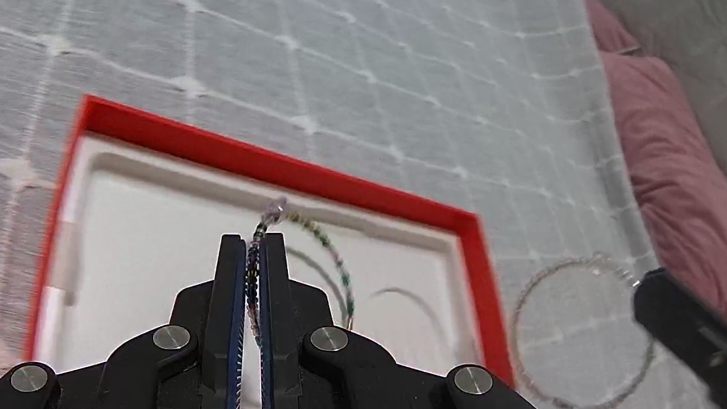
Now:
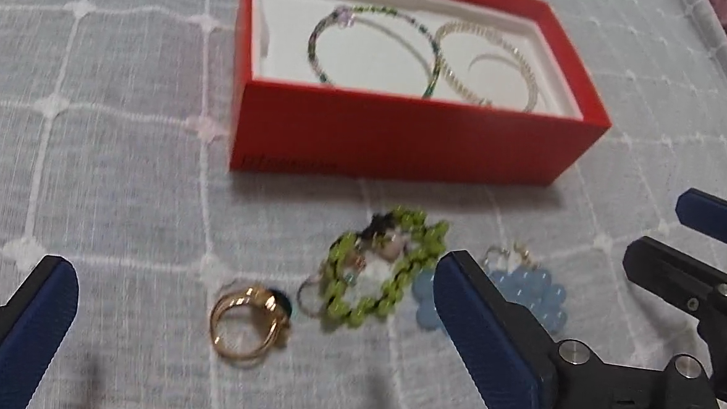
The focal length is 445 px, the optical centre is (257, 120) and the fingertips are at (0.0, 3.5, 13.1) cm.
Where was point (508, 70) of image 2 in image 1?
[409, 312]
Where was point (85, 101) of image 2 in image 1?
out of view
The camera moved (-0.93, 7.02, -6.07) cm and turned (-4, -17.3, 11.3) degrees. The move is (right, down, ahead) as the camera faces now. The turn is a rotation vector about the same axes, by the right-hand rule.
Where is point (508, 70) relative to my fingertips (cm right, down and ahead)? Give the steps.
Match in image 1: (409, 312)
Lens distortion: too large to triangulate
Estimated depth ~ 19.1 cm
Right of the camera ~ 12.2 cm
Down from the camera ~ -2.4 cm
From the fingertips = (right, down, depth) - fingertips = (12.2, -2.4, 19.1) - (0.0, 3.5, 13.1) = (12.2, -5.9, 6.0) cm
Between the fingers? no
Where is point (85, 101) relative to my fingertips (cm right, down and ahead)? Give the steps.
Match in image 1: out of view, so can't triangulate
Estimated depth ~ 18.1 cm
Right of the camera ~ -7.4 cm
Down from the camera ~ -0.8 cm
From the fingertips = (right, down, depth) - fingertips = (-7.4, -0.8, 18.1) - (0.0, 3.5, 13.1) = (-7.4, -4.3, 5.0) cm
Between the fingers? no
